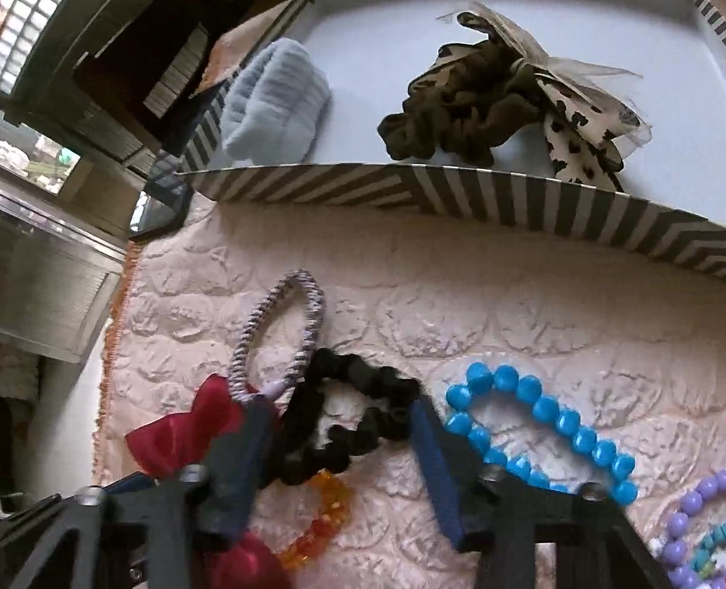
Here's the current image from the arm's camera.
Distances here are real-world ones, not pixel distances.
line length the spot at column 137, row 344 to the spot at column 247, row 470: 178 millimetres
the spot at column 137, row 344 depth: 202 millimetres
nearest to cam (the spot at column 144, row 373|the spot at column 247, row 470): The spot at column 247, row 470
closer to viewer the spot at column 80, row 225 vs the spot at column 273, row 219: The spot at column 273, row 219
